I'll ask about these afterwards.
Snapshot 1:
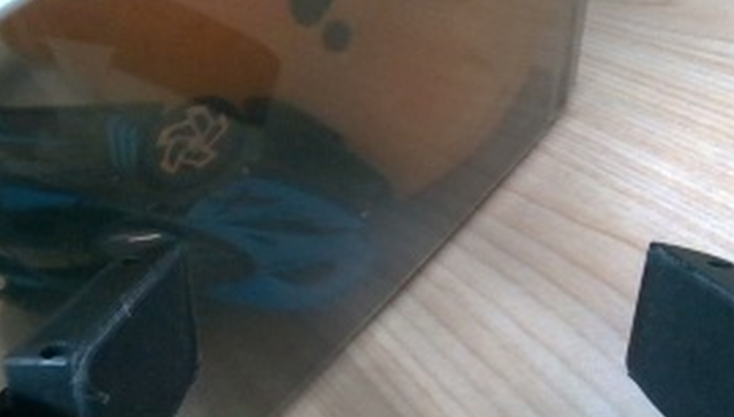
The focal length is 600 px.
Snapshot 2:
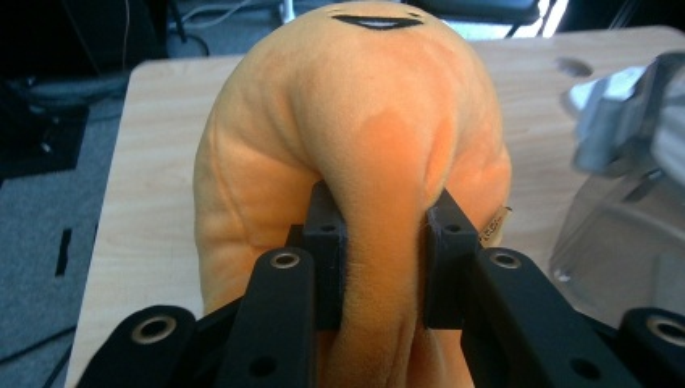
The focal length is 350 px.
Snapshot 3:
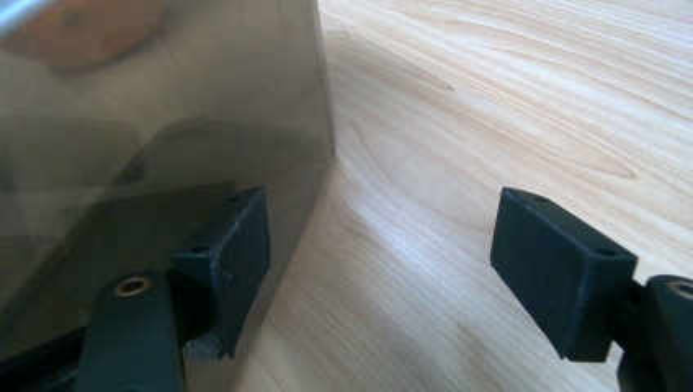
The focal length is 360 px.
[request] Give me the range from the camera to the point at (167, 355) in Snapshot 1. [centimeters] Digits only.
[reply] 8.2
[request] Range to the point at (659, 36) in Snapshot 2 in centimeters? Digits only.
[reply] 53.6
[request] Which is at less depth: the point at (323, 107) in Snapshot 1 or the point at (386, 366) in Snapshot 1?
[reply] point at (323, 107) in Snapshot 1
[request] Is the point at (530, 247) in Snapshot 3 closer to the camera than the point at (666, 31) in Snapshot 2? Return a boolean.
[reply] true
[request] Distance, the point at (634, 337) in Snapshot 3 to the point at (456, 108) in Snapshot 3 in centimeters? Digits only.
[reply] 15.3
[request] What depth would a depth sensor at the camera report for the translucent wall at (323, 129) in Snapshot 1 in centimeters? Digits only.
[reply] 10.4
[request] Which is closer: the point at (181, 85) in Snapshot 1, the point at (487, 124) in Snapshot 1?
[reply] point at (181, 85) in Snapshot 1
